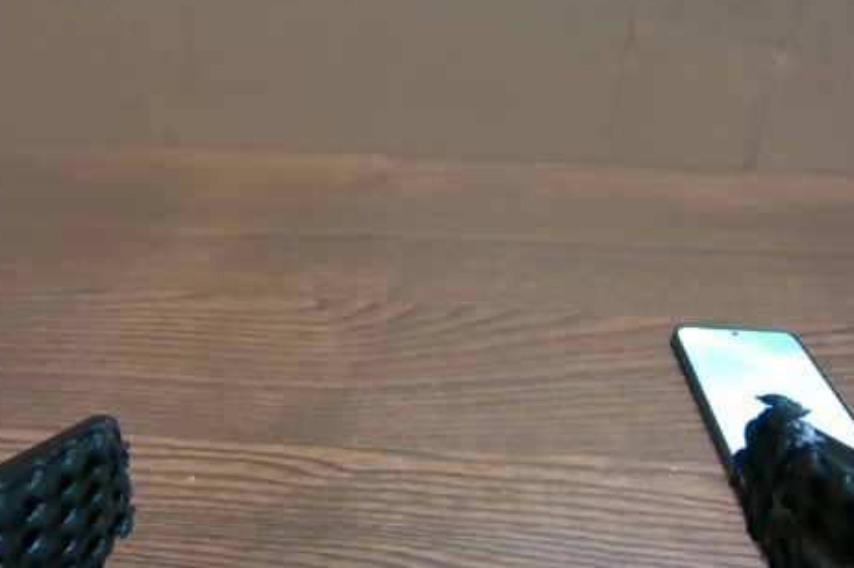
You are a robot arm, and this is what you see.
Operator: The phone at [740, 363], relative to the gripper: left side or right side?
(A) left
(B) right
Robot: B
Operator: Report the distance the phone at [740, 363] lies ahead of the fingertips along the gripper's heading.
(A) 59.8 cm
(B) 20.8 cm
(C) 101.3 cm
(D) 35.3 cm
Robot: B
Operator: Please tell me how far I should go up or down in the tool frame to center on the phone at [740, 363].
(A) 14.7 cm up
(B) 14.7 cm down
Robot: B
